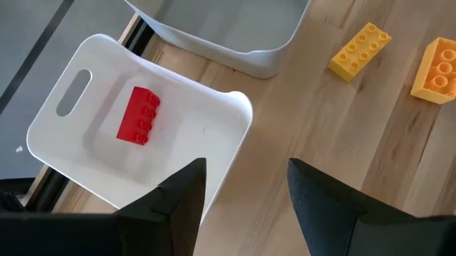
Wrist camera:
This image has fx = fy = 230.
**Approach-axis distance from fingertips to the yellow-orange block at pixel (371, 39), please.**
About 18.1 cm along the axis.

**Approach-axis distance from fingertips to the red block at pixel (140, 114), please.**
About 15.7 cm along the axis.

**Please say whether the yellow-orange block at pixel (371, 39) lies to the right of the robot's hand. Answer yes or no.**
yes

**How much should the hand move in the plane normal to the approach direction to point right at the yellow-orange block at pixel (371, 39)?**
It's 14.9 cm right and 6.4 cm up.

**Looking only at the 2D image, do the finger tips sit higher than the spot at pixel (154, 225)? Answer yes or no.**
Yes.

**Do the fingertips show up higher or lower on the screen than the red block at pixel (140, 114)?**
The fingertips are lower in the camera image.

